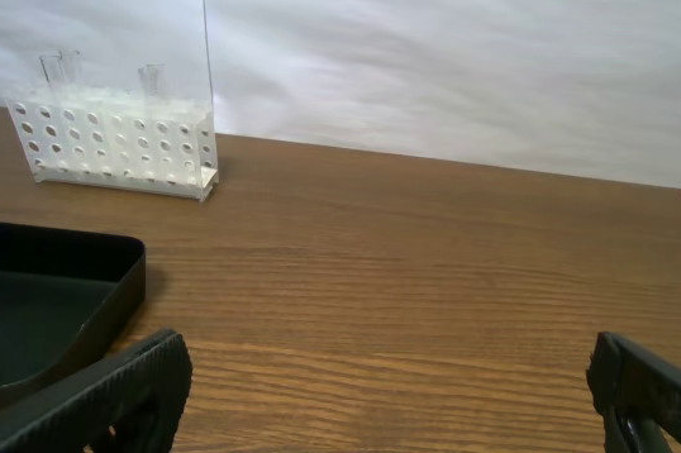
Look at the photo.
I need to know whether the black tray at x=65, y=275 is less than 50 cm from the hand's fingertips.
yep

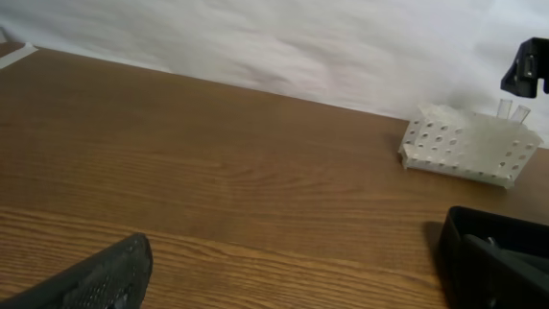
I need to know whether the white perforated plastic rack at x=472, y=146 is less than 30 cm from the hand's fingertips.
nope

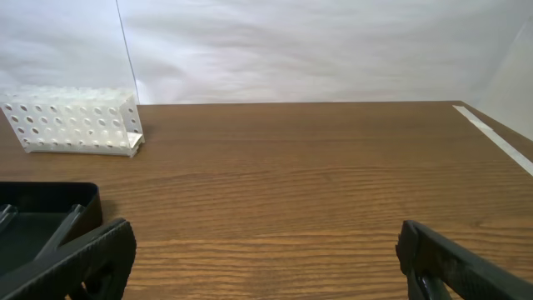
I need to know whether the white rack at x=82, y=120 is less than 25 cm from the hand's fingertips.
nope

